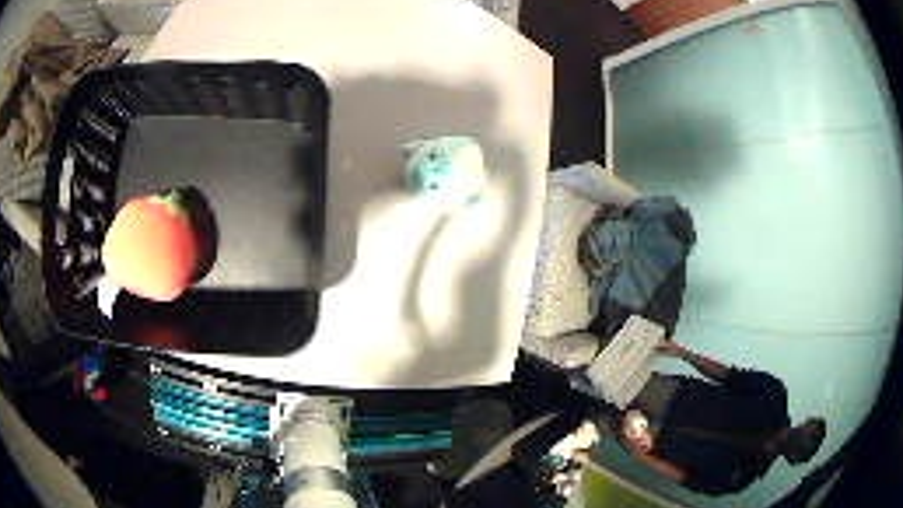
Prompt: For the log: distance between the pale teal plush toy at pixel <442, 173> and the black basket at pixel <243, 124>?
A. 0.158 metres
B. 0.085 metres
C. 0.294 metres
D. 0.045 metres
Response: C

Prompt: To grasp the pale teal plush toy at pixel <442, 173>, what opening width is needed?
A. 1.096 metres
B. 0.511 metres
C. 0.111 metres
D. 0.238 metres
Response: C

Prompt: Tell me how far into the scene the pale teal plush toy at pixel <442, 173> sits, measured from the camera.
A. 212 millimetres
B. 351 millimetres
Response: B

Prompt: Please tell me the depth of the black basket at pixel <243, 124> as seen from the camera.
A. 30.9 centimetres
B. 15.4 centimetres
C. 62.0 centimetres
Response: A

